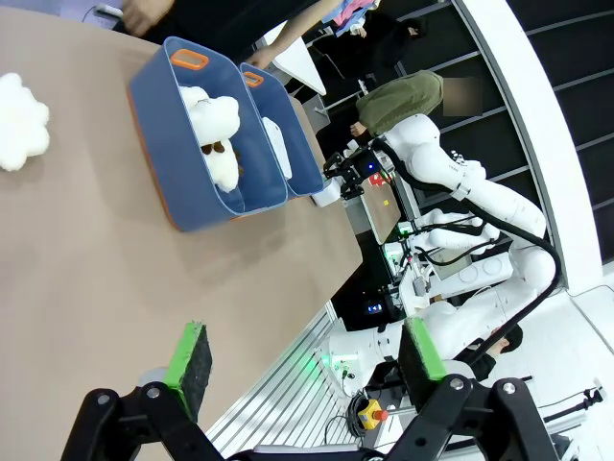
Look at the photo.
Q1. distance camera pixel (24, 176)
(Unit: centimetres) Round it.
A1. 27

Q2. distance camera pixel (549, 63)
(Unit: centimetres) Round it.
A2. 320

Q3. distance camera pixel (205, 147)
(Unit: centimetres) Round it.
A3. 51

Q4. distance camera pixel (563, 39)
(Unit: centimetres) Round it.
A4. 300

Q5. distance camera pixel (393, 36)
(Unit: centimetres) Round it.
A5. 288

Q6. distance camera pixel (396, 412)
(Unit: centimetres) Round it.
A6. 112

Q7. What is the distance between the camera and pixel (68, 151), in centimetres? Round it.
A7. 33

